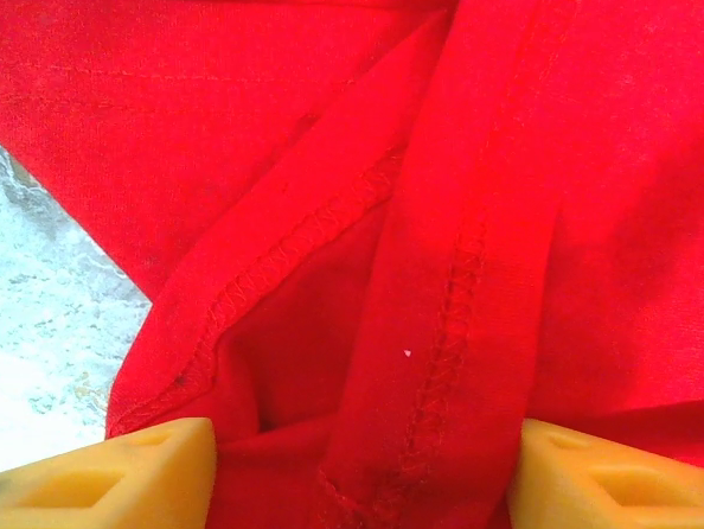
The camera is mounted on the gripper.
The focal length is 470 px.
Quick one: depth of the point at [677, 403]? Measure in inches. About 3.6in
Is the gap between the camera and the point at [494, 133] smaller than 2in? No
I'd like to know the distance between the point at [494, 133] and the red cloth at pixel [440, 282]. Measure in inches. About 1.0in
which one closer to camera, the point at [637, 527] or the red cloth at pixel [440, 282]? The point at [637, 527]
The point at [525, 37] — depth? Measure in inches. About 2.9in
how far between the point at [690, 422] and the point at [633, 199]
Measure in inches. About 1.8in
What's the distance from my viewpoint to the point at [633, 199]? Measure in inches. About 3.3in
